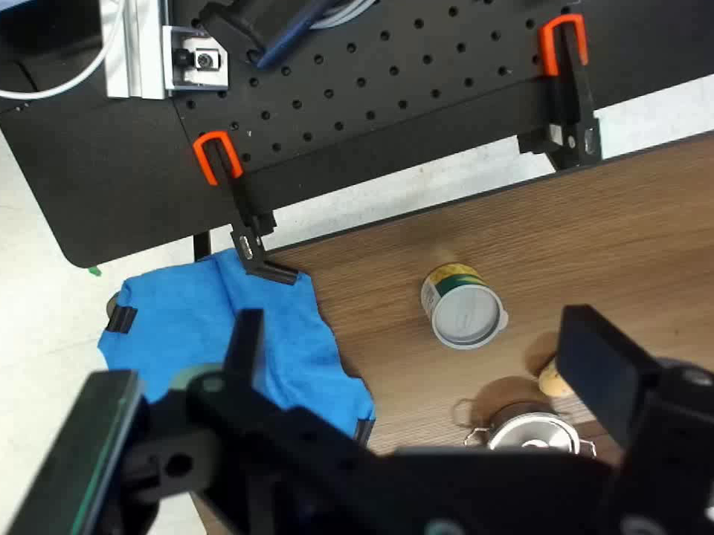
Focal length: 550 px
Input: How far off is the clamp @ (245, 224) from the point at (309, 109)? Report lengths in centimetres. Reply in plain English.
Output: The vector from the point at (309, 109) to the clamp @ (245, 224) has a length of 10.3 centimeters.
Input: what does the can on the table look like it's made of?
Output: it looks like it's made of metal.
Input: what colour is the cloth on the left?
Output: bright blue
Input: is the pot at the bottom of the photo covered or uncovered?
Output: covered with a lid
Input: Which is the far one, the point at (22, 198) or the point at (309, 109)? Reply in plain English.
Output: In this photo, of the point at (22, 198) and the point at (309, 109), the more distant one is the point at (22, 198).
